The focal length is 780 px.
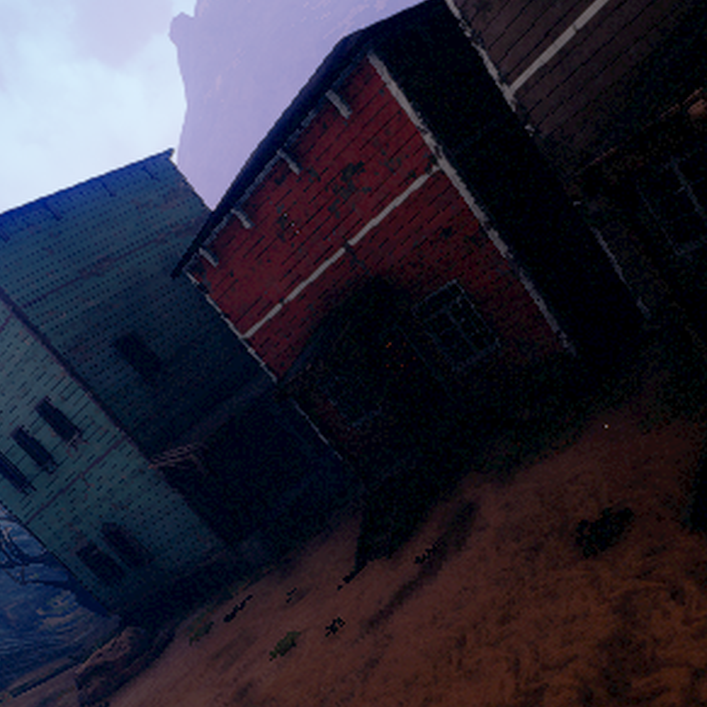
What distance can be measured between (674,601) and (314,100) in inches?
416

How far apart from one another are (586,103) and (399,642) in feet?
25.7

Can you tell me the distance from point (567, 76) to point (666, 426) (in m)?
4.83

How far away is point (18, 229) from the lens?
74.0ft

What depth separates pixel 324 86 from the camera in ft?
46.6

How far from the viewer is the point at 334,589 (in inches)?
586

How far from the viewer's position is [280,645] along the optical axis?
13.8 meters

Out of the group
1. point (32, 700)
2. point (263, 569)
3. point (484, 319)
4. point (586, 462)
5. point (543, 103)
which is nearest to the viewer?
point (586, 462)

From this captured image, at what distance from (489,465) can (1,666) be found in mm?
29260

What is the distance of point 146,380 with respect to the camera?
74.4 ft

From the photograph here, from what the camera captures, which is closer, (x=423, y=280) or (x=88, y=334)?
(x=423, y=280)

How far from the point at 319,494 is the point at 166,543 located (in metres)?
4.92

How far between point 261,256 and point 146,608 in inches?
555

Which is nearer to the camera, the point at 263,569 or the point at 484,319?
the point at 484,319

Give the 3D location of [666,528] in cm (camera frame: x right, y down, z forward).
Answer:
(359, 199, 834)

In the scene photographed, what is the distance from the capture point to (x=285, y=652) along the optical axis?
1348 centimetres

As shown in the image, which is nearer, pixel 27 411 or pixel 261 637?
pixel 261 637

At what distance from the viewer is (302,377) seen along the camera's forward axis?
15.5m

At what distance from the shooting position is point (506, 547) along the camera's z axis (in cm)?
1089

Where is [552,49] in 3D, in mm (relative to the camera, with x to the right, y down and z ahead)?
(2684, -3849, 10985)

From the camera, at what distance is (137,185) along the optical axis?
25.9m

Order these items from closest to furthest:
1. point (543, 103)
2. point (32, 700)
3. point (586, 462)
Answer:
1. point (586, 462)
2. point (543, 103)
3. point (32, 700)

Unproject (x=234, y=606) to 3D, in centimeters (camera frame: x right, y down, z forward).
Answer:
(-305, 657, 1961)
